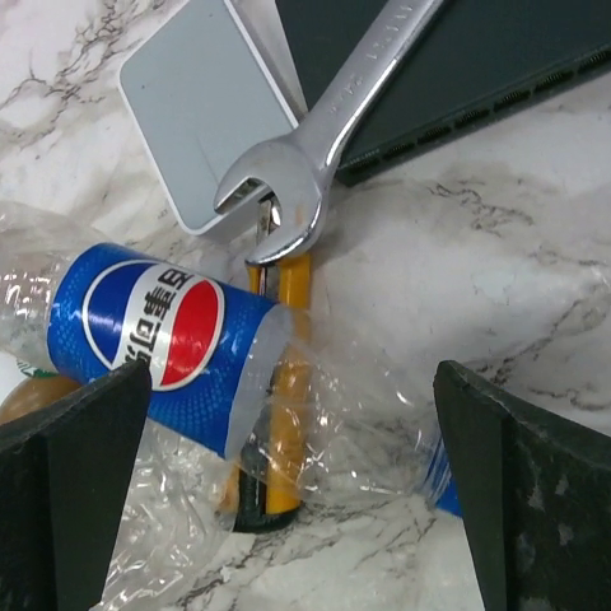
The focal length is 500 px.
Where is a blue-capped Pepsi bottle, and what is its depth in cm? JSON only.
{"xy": [38, 285], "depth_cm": 18.5}
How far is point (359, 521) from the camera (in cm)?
20.7
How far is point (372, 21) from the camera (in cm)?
18.7
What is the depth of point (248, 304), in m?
0.173
